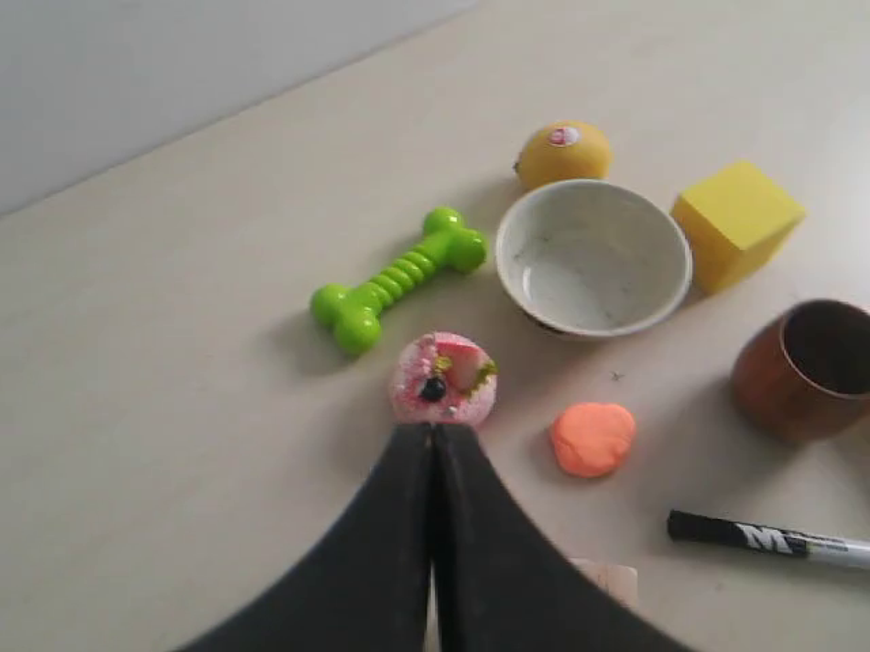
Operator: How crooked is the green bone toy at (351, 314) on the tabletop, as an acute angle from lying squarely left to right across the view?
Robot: 41 degrees
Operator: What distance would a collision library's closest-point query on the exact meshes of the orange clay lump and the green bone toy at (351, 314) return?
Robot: 121 mm
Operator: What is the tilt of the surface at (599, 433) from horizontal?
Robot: 6 degrees
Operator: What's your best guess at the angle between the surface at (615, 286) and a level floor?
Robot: 13 degrees
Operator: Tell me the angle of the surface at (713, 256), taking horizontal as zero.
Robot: 90 degrees
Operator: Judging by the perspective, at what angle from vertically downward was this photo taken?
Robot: 29 degrees
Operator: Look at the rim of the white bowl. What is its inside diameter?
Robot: 122 mm
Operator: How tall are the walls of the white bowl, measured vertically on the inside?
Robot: 47 mm
